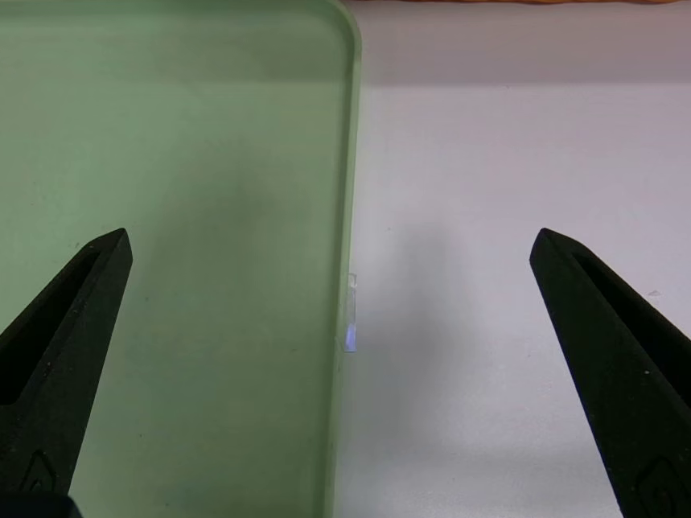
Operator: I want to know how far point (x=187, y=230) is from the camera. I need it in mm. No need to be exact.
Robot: ~212 millimetres
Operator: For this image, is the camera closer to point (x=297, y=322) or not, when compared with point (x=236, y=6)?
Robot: yes
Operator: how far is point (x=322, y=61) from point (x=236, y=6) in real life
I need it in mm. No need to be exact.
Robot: ~49 millimetres
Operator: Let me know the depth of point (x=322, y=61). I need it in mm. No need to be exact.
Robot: ~232 millimetres
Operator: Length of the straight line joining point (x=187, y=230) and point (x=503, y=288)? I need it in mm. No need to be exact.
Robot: ~127 millimetres
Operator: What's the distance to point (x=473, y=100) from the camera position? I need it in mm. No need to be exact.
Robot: ~228 millimetres
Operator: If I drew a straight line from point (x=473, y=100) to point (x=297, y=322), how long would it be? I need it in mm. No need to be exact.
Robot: ~119 millimetres
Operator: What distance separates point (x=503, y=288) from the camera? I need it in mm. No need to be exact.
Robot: ~204 millimetres
